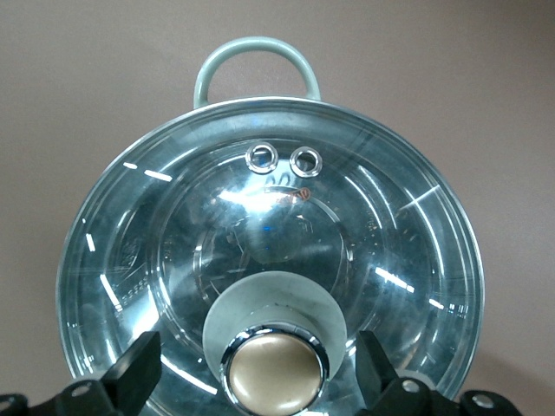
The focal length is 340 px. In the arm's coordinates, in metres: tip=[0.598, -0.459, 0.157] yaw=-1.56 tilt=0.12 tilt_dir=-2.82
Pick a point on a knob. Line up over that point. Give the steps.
Knob: pixel (271, 373)
Where the gripper would land: (259, 338)
Offset right in the picture ≈ 0.006 m
Offset up in the picture ≈ 0.004 m
Picture right, in the arm's axes = (cos(yaw), sin(yaw)) = (cos(-1.56), sin(-1.56)) = (0.011, -1.000)
Picture up, in the arm's axes = (-sin(yaw), cos(yaw)) = (1.000, 0.011)
Move = offset right × picture right + offset up × picture up = 0.006 × (0.011, -1.000) + 0.004 × (1.000, 0.011) = (0.004, -0.006) m
Goal = tip + move = (0.598, -0.459) + (0.004, -0.006) = (0.602, -0.465) m
Length of the move = √(0.004² + (-0.006)²) = 0.007 m
Lined up already (within 0.02 m)? 0.007 < 0.02, so yes
